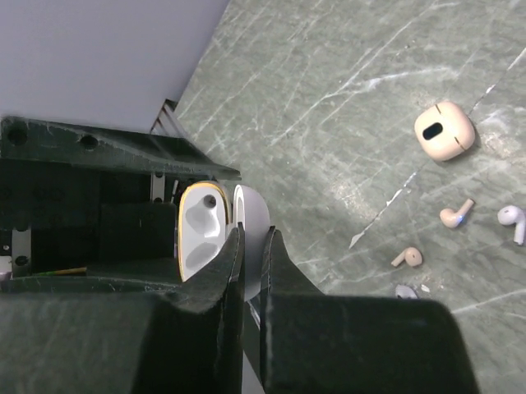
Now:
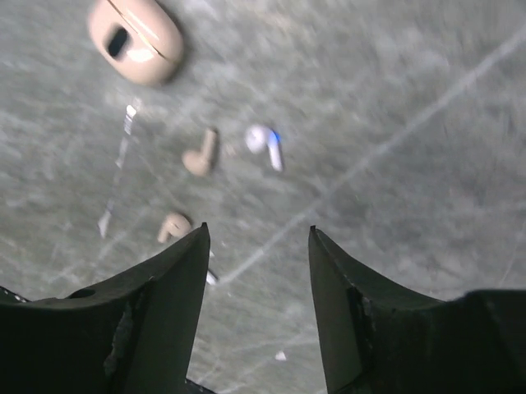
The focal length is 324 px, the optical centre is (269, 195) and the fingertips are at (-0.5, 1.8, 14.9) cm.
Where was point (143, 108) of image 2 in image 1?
[424, 174]
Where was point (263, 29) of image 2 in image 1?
out of view
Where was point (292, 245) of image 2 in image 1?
[507, 312]
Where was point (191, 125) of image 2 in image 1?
[454, 194]
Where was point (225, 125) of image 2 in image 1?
[483, 200]
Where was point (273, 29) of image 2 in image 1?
out of view
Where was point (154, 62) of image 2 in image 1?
[452, 147]
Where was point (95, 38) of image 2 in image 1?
[418, 126]
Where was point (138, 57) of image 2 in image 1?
[442, 141]
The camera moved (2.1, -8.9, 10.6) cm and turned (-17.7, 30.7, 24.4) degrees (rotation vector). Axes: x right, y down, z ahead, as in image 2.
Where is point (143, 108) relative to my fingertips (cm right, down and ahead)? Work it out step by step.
In image 1: (424, 174)
Lens distortion: small
Without the rotation = (424, 174) rotated by (17.7, -30.7, -24.4) degrees = (205, 48)
Shift in x = 205 - 143 = 62 px
Pixels from centre = 205 - 269 = -64 px
Depth = (focal length * move right - pixels from centre * move ahead) / shift = (324 * 2.1 - (-64) * 10.6) / 62 = (680.4 - (-678.4)) / 62 = 1358.8 / 62 = 21.9 cm
Right of the camera = (x - centre x) * depth / focal length = (143 - 269) * 21.9 / 324 = -8.5 cm
Down from the camera = (y - centre y) * depth / focal length = (108 - 195) * 21.9 / 324 = -5.9 cm
Offset = (right, down, depth) - fingertips = (-8.5, -5.9, 21.9) - (-0.5, 1.8, 14.9) = (-8.0, -7.7, 7.0) cm
Between the fingers? no
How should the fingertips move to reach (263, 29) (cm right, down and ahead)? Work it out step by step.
In image 1: out of view, so can't triangulate
Estimated depth ≈ 18.8 cm
Right of the camera = (x - centre x) * depth / focal length = (263 - 269) * 18.8 / 324 = -0.3 cm
Down from the camera = (y - centre y) * depth / focal length = (29 - 195) * 18.8 / 324 = -9.6 cm
Offset = (right, down, depth) - fingertips = (-0.3, -9.6, 18.8) - (-0.5, 1.8, 14.9) = (0.2, -11.4, 3.9) cm
Between the fingers? no
